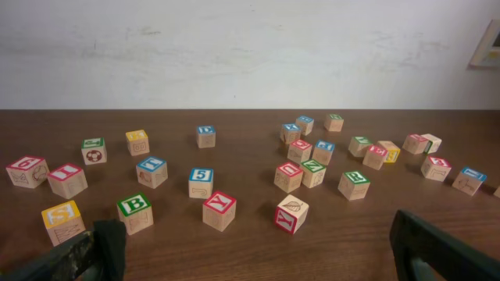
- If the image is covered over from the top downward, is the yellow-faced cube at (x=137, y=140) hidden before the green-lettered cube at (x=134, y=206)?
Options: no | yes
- yes
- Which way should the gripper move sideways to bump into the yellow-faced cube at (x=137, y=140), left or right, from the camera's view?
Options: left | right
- left
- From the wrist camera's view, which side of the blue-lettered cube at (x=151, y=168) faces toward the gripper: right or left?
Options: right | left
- right
